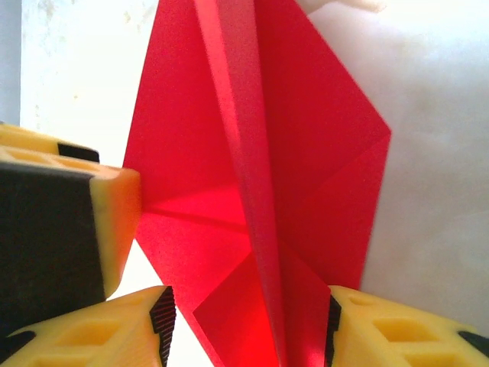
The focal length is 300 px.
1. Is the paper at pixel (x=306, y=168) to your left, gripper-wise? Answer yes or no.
No.
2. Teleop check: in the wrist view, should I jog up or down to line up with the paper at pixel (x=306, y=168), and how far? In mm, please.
Up 37 mm.
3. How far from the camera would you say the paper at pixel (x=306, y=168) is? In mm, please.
Around 94 mm.
